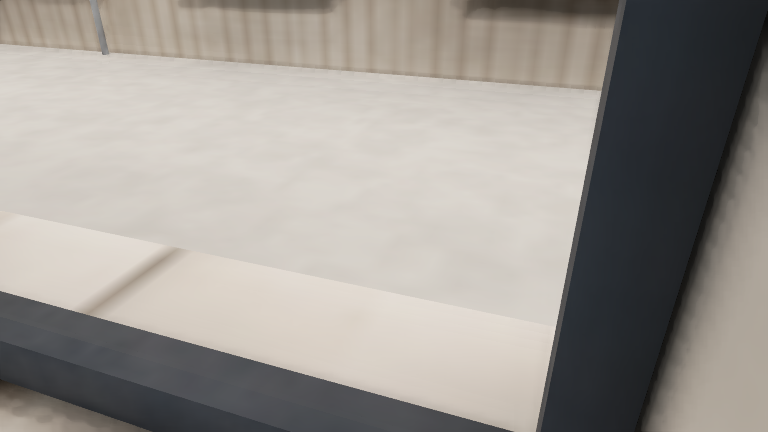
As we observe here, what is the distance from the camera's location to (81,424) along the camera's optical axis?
32.9cm

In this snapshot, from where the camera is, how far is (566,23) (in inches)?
227.52

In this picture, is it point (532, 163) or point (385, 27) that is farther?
point (385, 27)

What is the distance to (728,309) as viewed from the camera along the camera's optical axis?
0.136 metres

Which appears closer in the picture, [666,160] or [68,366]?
[666,160]

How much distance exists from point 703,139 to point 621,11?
0.045 meters

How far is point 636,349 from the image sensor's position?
0.620ft

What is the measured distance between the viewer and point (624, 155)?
16.1 centimetres

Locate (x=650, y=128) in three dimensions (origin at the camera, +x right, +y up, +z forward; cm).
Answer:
(8.0, 2.6, 15.6)

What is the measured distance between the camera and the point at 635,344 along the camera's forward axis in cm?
18.8

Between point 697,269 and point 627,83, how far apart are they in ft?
0.215

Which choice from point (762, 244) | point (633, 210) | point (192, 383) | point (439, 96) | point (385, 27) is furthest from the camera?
point (385, 27)

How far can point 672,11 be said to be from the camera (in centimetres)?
14.1

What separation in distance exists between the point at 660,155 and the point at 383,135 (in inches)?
173.50

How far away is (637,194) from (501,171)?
3715 mm

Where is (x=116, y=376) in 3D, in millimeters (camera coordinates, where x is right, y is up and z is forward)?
(-160, -96, 311)

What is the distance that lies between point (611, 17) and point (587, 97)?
87.9cm

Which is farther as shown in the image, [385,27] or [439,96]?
[385,27]

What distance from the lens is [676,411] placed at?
0.166 metres

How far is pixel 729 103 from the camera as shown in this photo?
0.479 feet

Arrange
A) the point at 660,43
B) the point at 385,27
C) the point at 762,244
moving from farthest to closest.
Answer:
1. the point at 385,27
2. the point at 660,43
3. the point at 762,244

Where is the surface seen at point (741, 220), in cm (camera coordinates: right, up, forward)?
(9.4, -0.1, 13.7)

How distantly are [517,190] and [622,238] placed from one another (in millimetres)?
3418
